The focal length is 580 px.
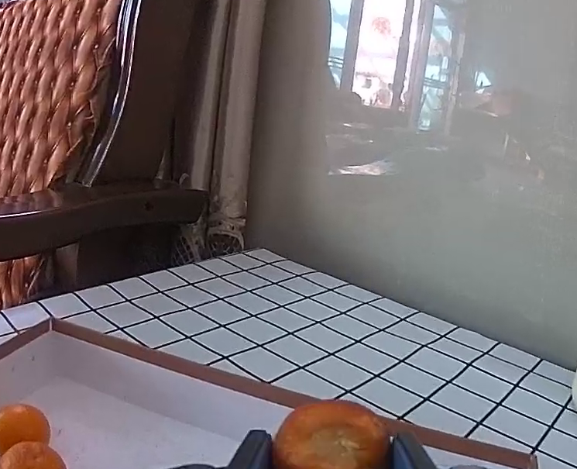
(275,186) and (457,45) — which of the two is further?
(275,186)

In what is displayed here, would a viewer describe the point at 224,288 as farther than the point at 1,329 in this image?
Yes

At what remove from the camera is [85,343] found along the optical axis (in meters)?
0.384

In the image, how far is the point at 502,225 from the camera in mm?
588

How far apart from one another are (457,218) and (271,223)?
0.914ft

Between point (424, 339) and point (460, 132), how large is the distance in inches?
9.15

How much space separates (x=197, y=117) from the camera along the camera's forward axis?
783 millimetres

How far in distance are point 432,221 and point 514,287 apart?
12.1 centimetres

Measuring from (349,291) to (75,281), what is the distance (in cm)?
33.2

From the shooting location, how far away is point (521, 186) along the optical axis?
570 mm

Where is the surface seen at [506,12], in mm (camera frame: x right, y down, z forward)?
(226, -244, 558)

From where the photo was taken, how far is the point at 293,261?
0.728 m

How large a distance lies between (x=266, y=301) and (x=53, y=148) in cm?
36.8

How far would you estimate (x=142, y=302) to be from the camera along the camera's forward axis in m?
0.559

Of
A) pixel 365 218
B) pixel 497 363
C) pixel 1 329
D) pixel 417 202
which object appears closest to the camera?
pixel 1 329

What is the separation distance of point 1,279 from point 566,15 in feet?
2.596

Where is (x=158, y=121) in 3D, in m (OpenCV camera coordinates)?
(-0.171, -0.150, 0.740)

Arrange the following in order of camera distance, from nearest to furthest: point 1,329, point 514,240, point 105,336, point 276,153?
point 105,336 < point 1,329 < point 514,240 < point 276,153

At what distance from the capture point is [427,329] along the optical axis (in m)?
0.571

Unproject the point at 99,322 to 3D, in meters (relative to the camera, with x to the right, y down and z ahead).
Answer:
(-0.173, 0.076, 0.503)

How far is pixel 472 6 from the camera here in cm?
58.2

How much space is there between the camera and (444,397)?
0.444 meters

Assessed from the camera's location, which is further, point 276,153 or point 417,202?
point 276,153
